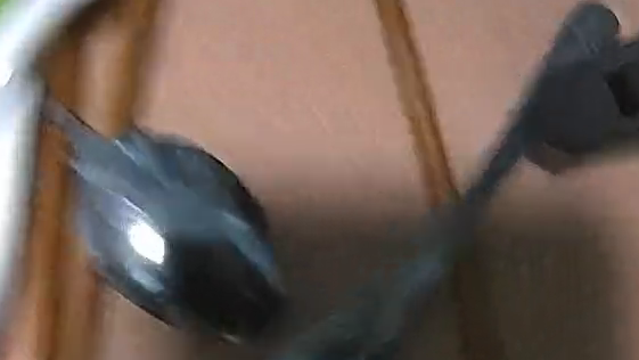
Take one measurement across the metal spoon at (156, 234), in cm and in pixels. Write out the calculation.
Actual size ≈ 3.7 cm
Endpoints: (137, 305), (183, 141)
Size in pixels = sqrt((183 - 137)^2 + (305 - 141)^2) = 170 px
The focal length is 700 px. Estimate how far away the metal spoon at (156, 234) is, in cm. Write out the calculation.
Distance from the camera = focal length * actual size / size in pixels = 700 * 3.7 / 170 = 15.2 cm
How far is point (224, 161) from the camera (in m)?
0.165
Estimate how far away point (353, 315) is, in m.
0.158
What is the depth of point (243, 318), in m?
0.146
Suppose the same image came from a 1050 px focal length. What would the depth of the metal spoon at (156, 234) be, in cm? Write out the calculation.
Distance from the camera = focal length * actual size / size in pixels = 1050 * 3.7 / 170 = 22.9 cm
